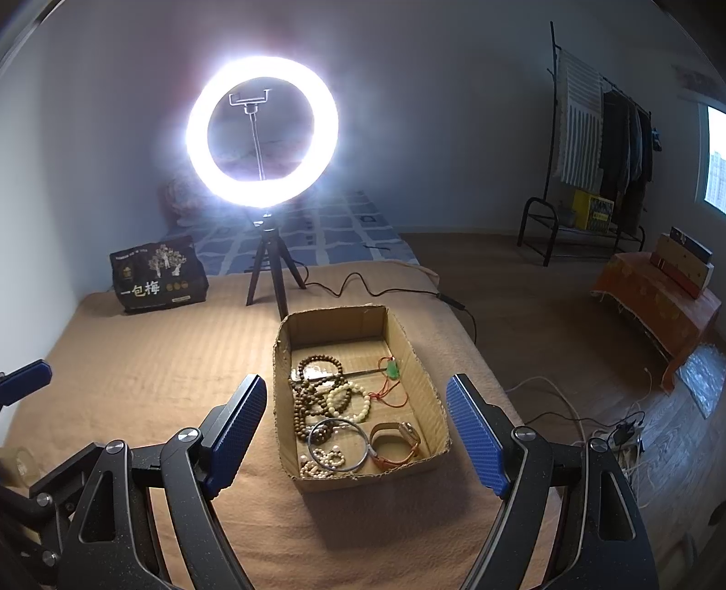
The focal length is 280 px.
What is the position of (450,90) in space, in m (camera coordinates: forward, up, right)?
(1.354, 1.279, 0.553)

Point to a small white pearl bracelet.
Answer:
[321,463]

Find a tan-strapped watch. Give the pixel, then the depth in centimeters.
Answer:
[397,444], 29.7 centimeters

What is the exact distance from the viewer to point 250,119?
35.8cm

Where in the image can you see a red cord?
(393, 370)

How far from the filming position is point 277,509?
0.743 feet

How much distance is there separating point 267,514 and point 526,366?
89.8 cm

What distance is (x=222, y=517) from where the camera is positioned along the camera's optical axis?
20.5 cm

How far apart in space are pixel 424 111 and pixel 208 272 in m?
1.52

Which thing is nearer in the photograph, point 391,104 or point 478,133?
point 391,104

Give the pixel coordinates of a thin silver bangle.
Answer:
[339, 444]

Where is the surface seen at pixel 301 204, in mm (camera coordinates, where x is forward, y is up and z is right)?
(1218, 416, -281)

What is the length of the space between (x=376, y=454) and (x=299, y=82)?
509mm

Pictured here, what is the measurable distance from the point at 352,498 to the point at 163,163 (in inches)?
57.52

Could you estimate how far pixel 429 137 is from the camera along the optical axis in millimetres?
1533

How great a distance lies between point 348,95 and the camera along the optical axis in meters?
1.34

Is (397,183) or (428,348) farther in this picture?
(397,183)

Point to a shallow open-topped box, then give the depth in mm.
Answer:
[406,347], 378 mm

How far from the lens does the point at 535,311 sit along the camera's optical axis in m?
1.10

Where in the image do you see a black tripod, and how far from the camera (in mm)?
(275, 261), 491 mm

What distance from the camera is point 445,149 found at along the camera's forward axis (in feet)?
5.20

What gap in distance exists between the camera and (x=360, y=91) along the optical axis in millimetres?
1333
